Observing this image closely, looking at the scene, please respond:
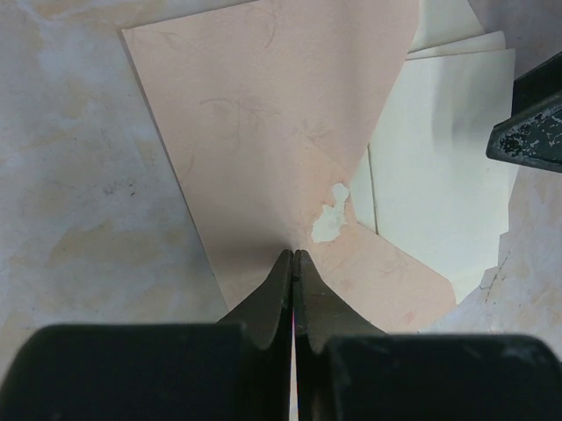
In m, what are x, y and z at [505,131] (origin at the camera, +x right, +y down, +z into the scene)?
(0.085, -0.030, 0.140)

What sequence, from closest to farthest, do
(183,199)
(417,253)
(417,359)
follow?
(417,359)
(183,199)
(417,253)

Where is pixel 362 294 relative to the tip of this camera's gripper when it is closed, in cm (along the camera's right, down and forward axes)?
(3.2, 1.9, 2.3)

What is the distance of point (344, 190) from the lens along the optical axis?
15.5 centimetres

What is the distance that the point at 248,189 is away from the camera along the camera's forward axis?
140 mm

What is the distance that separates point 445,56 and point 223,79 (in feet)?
0.317

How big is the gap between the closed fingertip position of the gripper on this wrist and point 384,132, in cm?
6.4

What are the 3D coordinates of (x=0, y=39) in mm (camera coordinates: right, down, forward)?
(-75, -46, 103)

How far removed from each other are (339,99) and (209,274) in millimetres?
83

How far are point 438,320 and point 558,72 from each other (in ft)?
0.426

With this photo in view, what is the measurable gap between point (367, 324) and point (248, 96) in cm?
8.6

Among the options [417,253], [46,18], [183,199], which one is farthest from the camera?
[417,253]

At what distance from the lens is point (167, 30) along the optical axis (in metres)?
0.117

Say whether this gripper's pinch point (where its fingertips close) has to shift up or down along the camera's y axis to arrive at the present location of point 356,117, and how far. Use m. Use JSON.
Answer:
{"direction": "up", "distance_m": 0.056}

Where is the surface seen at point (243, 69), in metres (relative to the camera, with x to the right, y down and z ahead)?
(-0.013, -0.048, 0.129)

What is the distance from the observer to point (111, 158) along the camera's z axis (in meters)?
0.120

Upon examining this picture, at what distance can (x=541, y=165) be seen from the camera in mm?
140

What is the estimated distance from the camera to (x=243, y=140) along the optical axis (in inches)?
5.31

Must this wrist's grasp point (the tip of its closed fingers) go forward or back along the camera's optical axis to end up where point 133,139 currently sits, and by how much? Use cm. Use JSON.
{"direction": "back", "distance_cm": 2.8}

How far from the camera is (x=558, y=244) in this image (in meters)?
0.227

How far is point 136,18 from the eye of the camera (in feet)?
0.373

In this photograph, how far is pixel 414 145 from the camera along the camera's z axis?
0.533 ft

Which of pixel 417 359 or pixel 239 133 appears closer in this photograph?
pixel 417 359

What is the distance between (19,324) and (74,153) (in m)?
0.057

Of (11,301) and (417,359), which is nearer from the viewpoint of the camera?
(417,359)

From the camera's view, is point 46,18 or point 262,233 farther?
point 262,233
